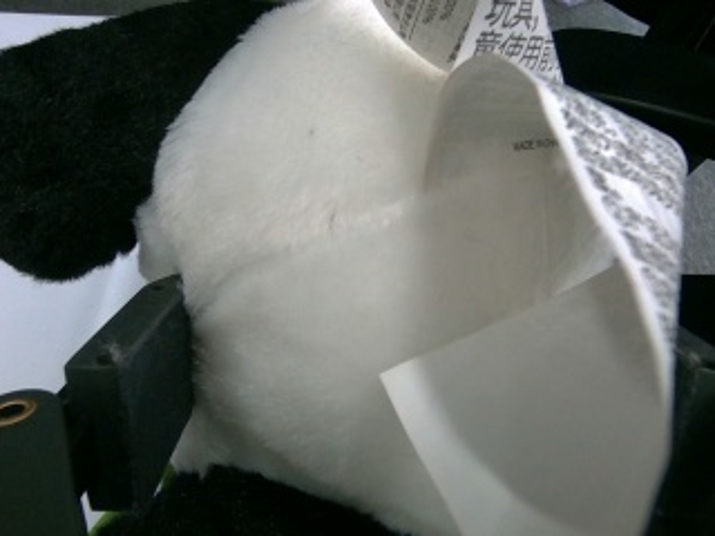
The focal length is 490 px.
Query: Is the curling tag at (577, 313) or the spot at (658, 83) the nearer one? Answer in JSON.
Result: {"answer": "curling tag at (577, 313)"}
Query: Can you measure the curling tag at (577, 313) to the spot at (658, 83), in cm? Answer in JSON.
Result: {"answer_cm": 36.9}
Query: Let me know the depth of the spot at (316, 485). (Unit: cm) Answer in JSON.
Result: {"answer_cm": 8.5}
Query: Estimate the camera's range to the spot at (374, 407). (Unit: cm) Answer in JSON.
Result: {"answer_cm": 8.1}
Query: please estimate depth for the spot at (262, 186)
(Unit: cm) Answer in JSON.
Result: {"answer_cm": 8.6}
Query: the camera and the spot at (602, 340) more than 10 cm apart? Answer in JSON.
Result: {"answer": false}
